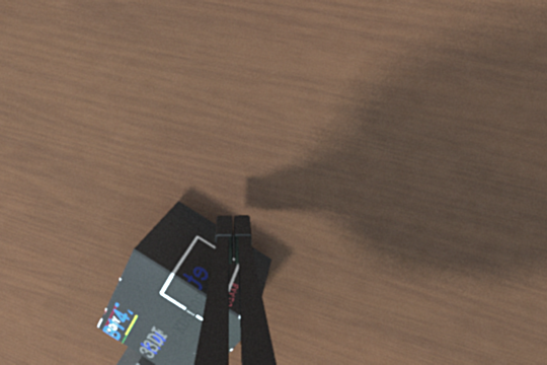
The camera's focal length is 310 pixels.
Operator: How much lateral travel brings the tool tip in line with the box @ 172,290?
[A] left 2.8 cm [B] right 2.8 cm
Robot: [A]
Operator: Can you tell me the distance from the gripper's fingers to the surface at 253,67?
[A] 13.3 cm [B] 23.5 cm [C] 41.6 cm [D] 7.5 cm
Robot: [D]
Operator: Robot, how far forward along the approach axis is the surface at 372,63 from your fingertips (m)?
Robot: 0.019 m
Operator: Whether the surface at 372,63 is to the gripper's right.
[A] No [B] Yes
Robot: [B]
